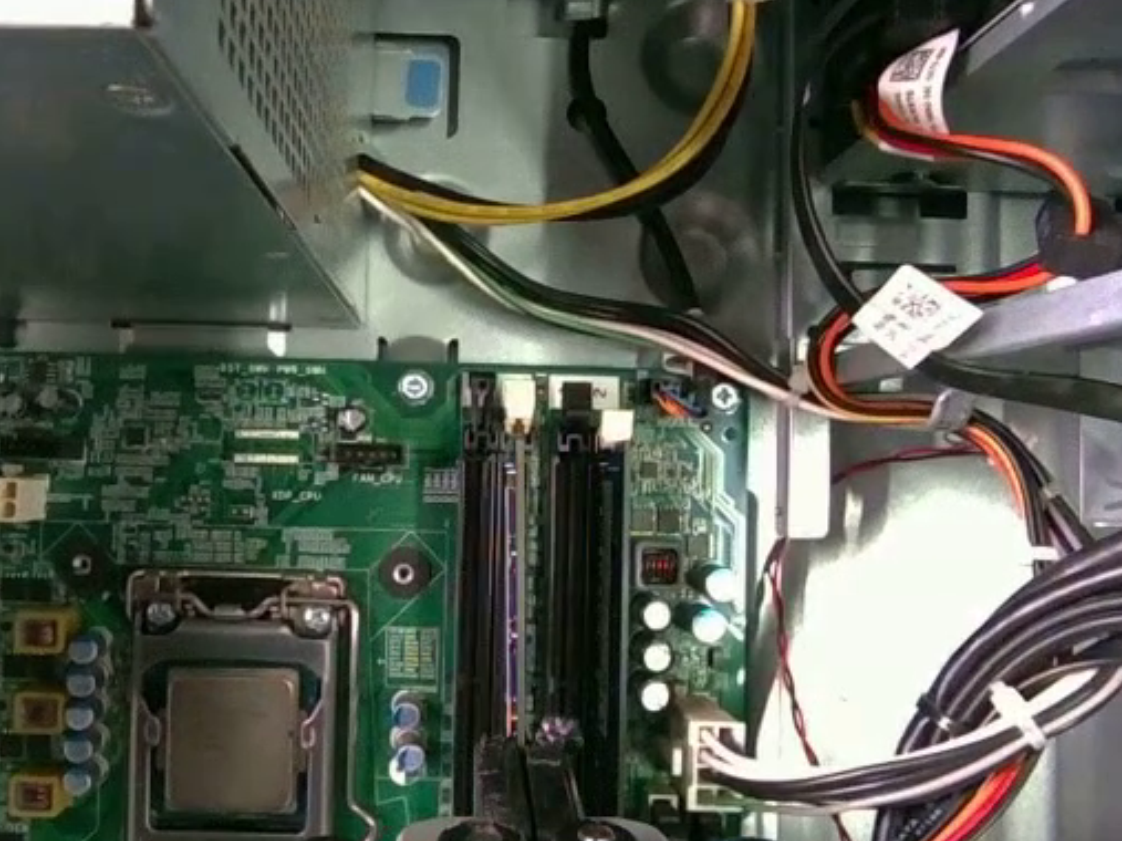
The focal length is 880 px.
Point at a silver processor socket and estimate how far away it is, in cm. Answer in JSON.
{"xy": [233, 727], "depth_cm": 19.8}
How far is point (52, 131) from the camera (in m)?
0.087
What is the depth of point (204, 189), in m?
0.106
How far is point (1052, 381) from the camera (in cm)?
14.2
